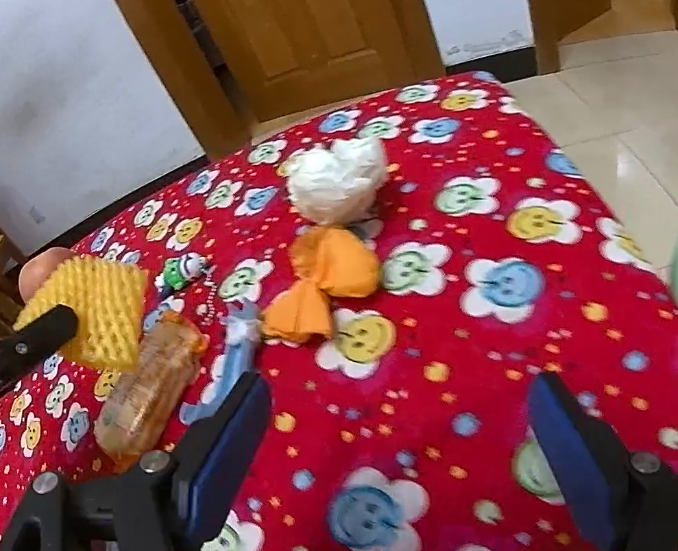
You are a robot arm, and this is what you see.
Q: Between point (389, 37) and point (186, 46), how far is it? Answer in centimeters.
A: Around 79.4 cm.
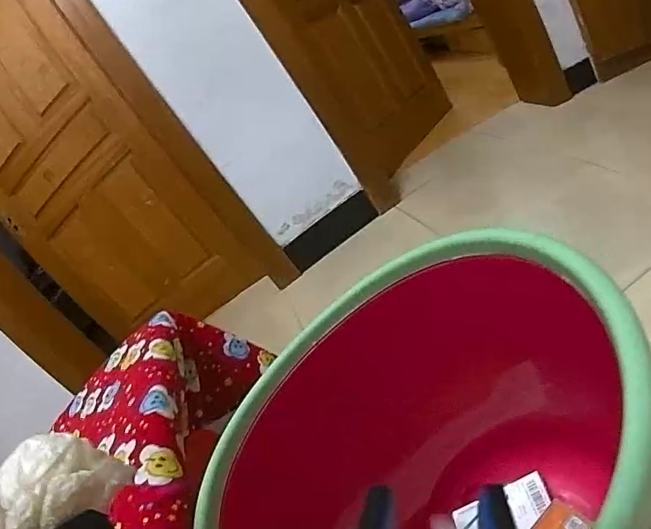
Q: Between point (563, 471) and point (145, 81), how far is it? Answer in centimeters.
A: Around 148.8 cm.
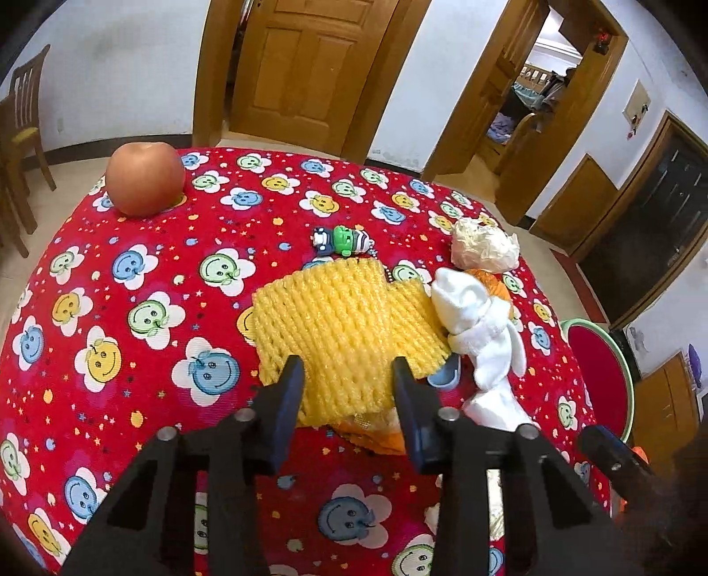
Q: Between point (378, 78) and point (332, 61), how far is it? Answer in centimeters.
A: Around 31.9 cm.
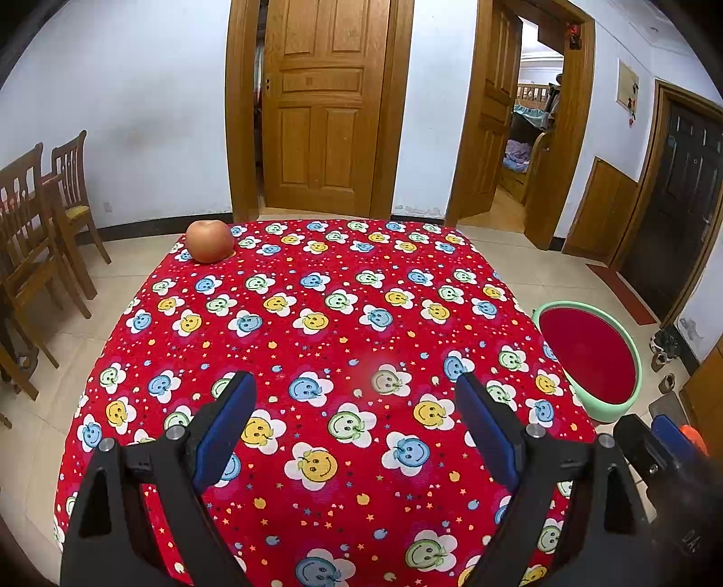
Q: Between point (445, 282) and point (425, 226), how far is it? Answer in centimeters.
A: Around 18.7 cm.
